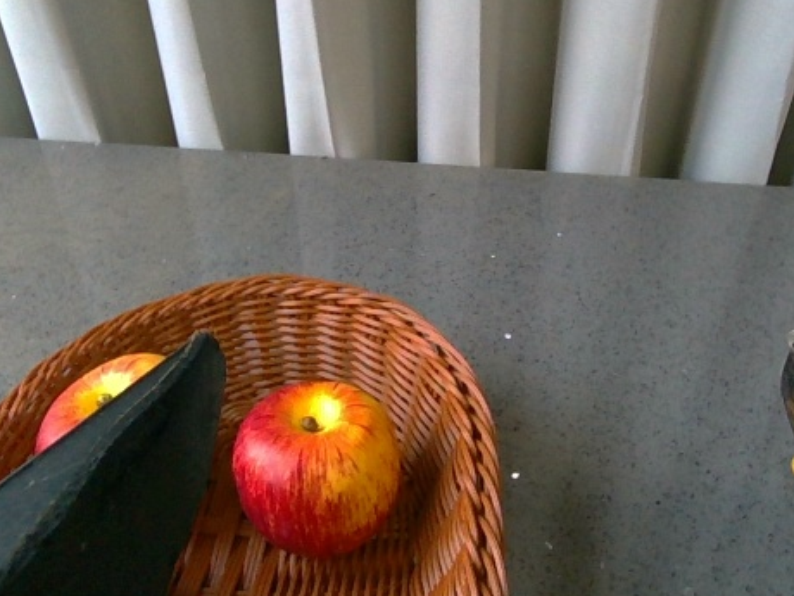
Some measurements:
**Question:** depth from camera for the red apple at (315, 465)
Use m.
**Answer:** Around 0.281 meters.

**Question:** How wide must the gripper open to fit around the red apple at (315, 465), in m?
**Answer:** My estimate is 0.074 meters.

